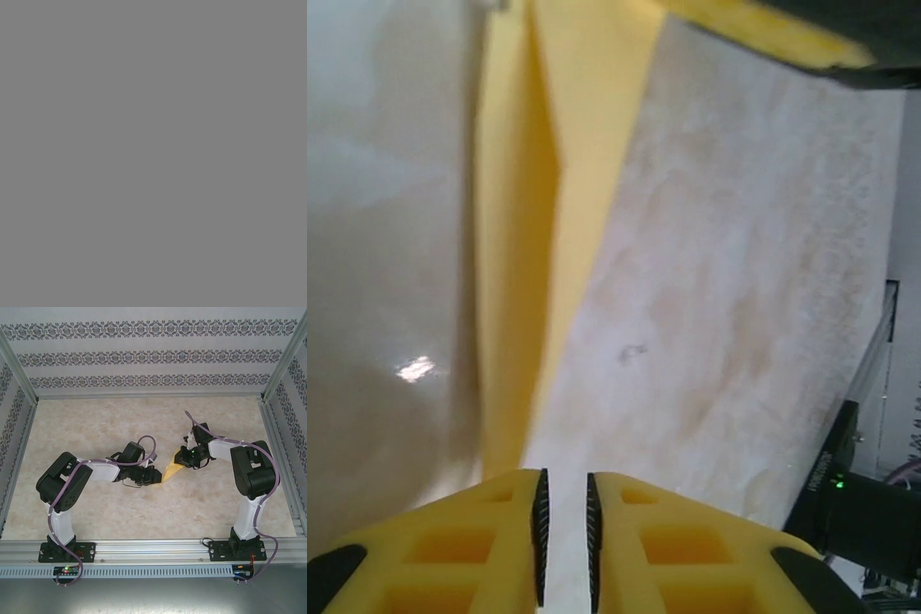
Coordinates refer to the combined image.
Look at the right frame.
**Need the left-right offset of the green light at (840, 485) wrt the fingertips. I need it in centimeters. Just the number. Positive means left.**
-19.9

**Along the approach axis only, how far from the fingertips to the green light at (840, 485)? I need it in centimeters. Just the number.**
20.4

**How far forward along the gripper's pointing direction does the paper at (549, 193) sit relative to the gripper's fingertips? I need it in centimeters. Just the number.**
4.0

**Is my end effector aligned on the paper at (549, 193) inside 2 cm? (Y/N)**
N.

